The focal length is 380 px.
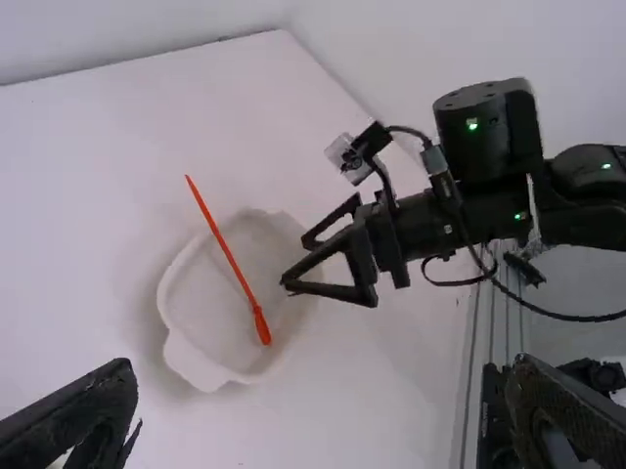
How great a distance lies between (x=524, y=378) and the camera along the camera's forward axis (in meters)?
0.09

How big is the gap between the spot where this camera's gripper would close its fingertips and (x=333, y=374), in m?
0.37

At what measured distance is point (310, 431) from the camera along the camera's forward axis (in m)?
0.39

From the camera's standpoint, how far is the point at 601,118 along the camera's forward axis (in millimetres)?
747

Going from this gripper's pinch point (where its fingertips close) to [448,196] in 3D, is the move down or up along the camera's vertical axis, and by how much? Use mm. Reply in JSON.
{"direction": "up", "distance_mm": 67}

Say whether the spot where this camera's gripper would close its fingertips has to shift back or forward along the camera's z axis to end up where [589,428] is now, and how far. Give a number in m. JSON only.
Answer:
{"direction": "back", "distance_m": 0.028}

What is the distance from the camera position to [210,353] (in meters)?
0.37

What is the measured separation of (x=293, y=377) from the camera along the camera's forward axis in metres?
0.41

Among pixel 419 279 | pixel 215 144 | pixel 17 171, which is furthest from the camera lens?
pixel 419 279

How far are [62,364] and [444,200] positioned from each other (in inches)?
12.87

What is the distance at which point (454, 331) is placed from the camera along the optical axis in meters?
0.64

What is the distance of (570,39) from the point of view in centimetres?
70.3

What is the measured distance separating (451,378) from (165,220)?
457mm

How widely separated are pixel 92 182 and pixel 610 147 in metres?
0.48

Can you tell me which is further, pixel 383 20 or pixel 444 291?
pixel 383 20

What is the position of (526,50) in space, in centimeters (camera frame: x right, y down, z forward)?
(40.0, -36.7, 73.6)

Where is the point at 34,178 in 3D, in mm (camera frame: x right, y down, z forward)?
(-271, -57, 357)

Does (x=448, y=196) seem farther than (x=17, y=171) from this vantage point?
No

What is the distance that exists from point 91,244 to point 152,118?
0.21 m

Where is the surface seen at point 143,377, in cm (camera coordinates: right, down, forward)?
(-15.2, 11.9, 32.3)

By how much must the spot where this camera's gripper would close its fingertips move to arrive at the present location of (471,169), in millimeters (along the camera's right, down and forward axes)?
(115, -87, 197)

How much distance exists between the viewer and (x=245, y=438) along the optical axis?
0.35m

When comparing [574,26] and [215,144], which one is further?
[574,26]

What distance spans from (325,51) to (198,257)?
2.247 feet

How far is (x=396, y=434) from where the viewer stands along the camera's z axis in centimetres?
45.3

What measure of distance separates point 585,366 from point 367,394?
0.25 meters

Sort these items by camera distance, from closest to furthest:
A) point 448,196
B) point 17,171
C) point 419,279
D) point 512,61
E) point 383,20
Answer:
point 448,196
point 17,171
point 419,279
point 512,61
point 383,20
